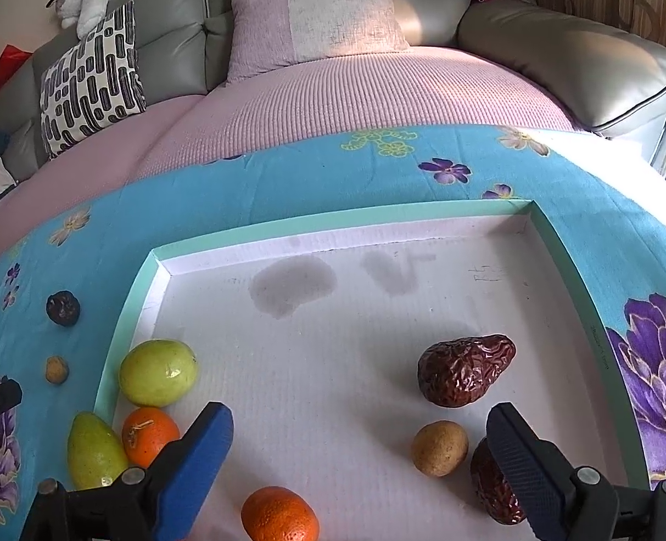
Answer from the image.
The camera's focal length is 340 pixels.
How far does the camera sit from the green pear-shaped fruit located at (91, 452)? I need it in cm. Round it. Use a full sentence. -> The green pear-shaped fruit located at (91, 452) has a depth from the camera of 12 centimeters.
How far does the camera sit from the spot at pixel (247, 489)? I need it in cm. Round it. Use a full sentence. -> The spot at pixel (247, 489) has a depth from the camera of 14 centimeters.
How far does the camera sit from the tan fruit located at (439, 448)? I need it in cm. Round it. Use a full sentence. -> The tan fruit located at (439, 448) has a depth from the camera of 12 centimeters.
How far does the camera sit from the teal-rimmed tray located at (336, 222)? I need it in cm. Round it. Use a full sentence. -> The teal-rimmed tray located at (336, 222) has a depth from the camera of 23 centimeters.
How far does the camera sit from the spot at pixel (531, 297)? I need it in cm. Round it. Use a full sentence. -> The spot at pixel (531, 297) has a depth from the camera of 19 centimeters.
